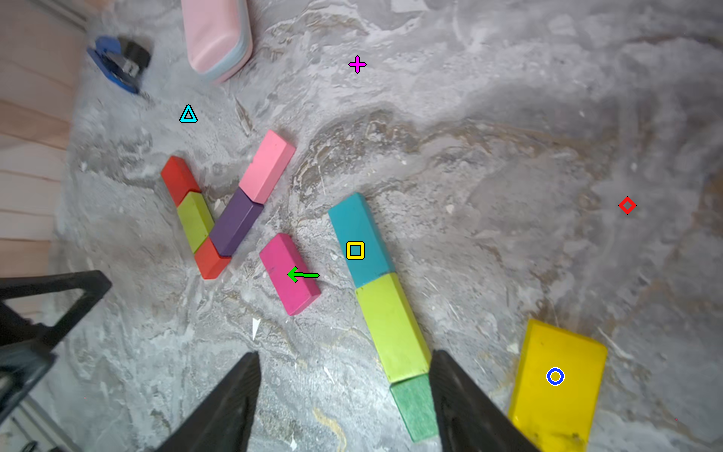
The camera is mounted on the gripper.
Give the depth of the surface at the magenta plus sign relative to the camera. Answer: around 21.9 cm
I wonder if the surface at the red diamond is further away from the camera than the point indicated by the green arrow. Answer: no
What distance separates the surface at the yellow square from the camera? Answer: around 18.6 cm
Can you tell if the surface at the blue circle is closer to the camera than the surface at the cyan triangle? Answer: yes
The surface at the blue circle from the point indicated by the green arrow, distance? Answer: around 17.9 cm
